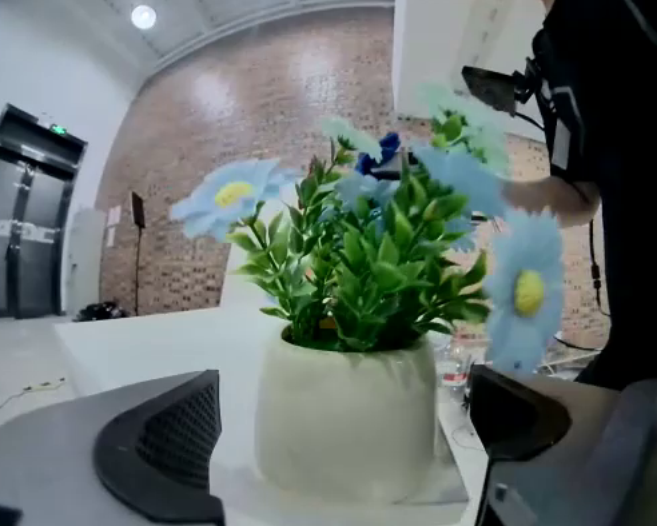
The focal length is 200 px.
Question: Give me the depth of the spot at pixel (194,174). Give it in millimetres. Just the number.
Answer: 2037

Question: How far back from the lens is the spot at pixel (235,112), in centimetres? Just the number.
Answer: 203.6

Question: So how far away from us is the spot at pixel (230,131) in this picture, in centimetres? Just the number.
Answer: 200.8

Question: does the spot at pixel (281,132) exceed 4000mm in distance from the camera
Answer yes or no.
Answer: no

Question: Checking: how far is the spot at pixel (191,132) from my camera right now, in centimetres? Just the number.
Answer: 214.7

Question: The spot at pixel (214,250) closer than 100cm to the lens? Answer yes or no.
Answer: no

